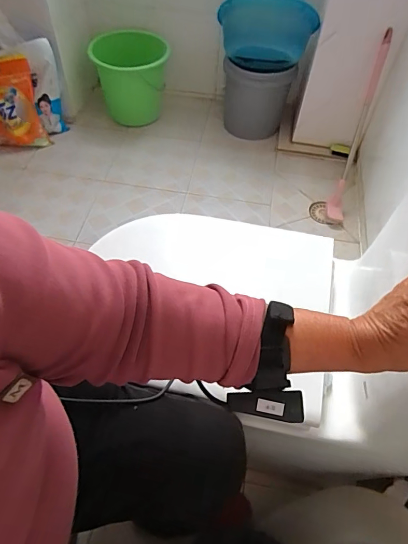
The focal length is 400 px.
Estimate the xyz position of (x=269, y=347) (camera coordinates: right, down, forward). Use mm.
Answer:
(58, 67, 346)

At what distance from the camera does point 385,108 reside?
1.350 m

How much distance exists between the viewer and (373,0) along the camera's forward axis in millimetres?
1498

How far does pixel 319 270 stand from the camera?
2.383 ft

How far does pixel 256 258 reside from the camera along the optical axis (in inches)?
29.76

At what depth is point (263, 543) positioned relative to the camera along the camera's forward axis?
0.606m

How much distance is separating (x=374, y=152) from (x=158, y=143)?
32.83 inches

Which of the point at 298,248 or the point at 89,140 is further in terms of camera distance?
the point at 89,140

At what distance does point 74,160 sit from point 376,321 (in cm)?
145.9

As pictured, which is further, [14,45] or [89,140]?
[89,140]

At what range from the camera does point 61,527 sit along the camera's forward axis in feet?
1.215

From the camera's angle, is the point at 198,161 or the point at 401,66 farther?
the point at 198,161

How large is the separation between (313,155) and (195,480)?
1.411 metres

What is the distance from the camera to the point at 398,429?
506 millimetres

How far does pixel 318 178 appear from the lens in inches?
59.66

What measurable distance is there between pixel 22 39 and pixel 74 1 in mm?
372

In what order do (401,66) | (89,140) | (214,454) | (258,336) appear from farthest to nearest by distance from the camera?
(89,140)
(401,66)
(214,454)
(258,336)

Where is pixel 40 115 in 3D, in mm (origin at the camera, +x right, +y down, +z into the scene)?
(-633, -603, 1563)

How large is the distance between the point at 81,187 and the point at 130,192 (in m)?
0.193

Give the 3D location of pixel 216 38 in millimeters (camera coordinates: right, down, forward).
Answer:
(49, -917, 1633)

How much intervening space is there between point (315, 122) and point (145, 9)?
2.714 feet

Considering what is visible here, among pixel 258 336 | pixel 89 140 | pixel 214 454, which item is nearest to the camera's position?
pixel 258 336

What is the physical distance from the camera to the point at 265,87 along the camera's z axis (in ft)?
4.836
